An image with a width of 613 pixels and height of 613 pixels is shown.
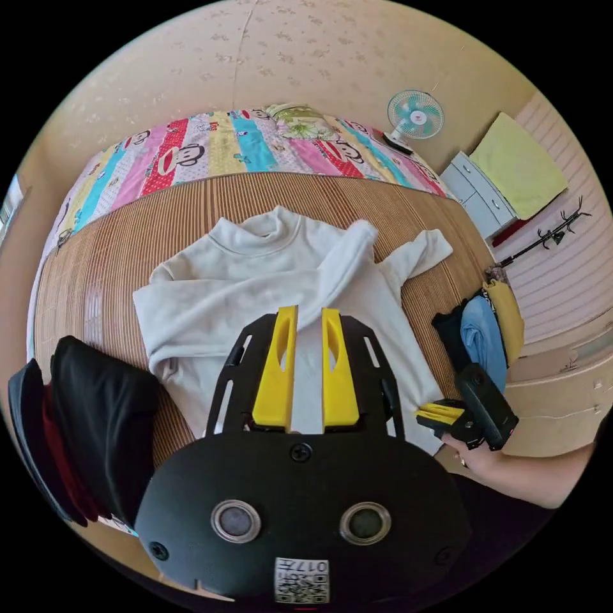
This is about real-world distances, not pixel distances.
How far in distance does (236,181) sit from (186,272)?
296mm

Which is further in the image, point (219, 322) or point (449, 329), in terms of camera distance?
point (449, 329)

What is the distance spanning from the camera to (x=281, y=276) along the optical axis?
29.2 cm

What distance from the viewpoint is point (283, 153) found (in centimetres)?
47.4

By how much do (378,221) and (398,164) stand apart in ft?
1.92

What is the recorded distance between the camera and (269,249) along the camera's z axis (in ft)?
1.04

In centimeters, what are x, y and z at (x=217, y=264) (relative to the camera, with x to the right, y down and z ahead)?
(-16.0, -8.5, 28.1)

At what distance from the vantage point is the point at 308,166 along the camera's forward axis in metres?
0.47

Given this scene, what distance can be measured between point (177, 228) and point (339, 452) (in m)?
0.44

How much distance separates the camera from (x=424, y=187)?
64.4 cm

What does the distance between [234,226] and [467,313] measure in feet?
1.77

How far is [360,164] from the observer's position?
55.4cm

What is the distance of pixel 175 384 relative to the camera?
215mm

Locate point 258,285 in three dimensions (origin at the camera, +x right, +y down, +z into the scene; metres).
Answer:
(-0.081, -0.044, 0.277)

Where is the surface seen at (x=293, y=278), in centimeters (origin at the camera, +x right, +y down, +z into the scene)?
(-2.8, -5.8, 29.7)

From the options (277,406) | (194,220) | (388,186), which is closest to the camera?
(277,406)

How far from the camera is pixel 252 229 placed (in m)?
0.32

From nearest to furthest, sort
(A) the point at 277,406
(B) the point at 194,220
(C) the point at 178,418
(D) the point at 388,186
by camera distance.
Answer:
(A) the point at 277,406 < (C) the point at 178,418 < (B) the point at 194,220 < (D) the point at 388,186

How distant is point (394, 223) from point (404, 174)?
0.46 meters

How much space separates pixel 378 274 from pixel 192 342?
14.05 inches

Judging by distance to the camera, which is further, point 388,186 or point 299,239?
point 388,186

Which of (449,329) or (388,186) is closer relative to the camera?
(449,329)

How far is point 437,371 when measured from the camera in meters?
0.36
